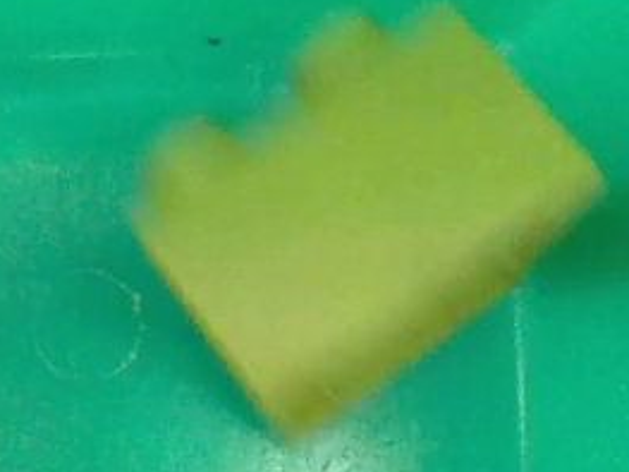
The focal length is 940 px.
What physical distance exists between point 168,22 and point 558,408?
61 mm

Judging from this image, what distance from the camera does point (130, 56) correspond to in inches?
4.17

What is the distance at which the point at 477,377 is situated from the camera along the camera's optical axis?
0.367 ft

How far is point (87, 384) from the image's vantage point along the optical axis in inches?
4.03

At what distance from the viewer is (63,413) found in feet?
0.333

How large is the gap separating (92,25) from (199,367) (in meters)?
0.039

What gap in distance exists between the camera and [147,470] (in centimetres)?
10.3

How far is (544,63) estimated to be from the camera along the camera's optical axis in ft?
0.370

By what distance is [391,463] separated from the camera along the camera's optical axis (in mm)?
109

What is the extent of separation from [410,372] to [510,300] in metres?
0.015

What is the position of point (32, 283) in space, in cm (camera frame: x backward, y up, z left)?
(-10.2, -0.5, 3.1)

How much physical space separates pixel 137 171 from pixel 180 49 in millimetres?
15

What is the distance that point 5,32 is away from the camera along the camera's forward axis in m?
0.099

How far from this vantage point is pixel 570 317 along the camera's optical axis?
10.9cm

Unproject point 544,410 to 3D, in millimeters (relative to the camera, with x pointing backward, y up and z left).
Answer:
(-112, -20, -26)

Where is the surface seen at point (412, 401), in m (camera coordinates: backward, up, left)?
(-0.110, -0.019, -0.011)

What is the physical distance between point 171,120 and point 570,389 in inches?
2.11
